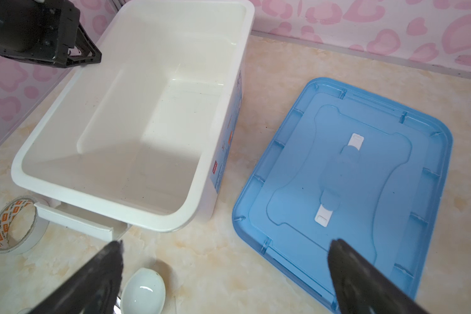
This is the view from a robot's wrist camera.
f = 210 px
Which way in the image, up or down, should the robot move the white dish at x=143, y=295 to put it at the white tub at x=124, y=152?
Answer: up
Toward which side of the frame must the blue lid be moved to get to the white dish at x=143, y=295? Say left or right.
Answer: left
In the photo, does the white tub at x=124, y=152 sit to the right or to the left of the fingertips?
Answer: left
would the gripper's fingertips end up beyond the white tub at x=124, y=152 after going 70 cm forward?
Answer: yes
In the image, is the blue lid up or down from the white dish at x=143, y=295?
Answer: up
